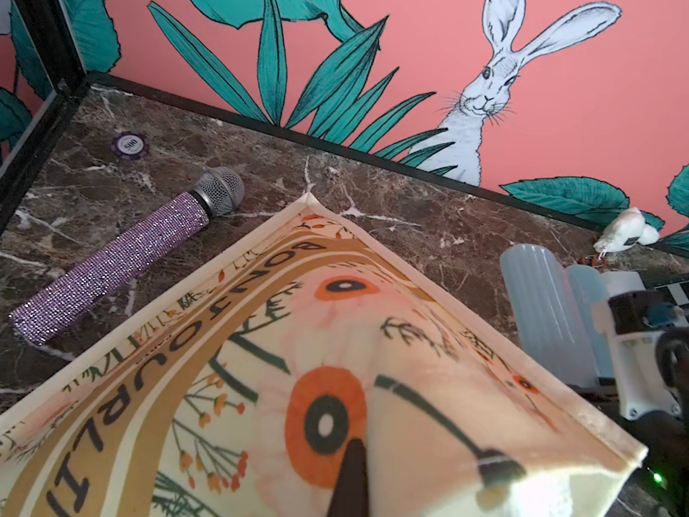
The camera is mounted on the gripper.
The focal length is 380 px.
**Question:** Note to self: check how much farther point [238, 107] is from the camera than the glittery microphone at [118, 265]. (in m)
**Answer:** around 0.171 m

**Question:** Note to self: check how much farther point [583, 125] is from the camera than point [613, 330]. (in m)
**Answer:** around 0.220 m

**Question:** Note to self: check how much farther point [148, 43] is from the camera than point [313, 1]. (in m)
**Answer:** around 0.068 m

